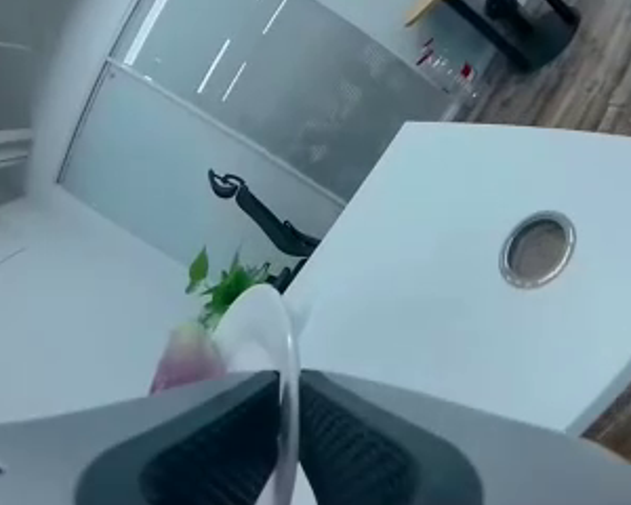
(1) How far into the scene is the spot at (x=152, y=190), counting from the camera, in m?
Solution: I'd estimate 2.251 m.
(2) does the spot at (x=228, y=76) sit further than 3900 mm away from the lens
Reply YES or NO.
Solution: NO.
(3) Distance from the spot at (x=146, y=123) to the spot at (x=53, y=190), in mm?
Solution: Straight line: 1042 mm.
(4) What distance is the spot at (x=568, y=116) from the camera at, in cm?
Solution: Looks like 114.3 cm.
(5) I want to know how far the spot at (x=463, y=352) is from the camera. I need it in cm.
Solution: About 24.6 cm from the camera.
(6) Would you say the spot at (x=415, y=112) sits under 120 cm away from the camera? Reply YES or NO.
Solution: NO.
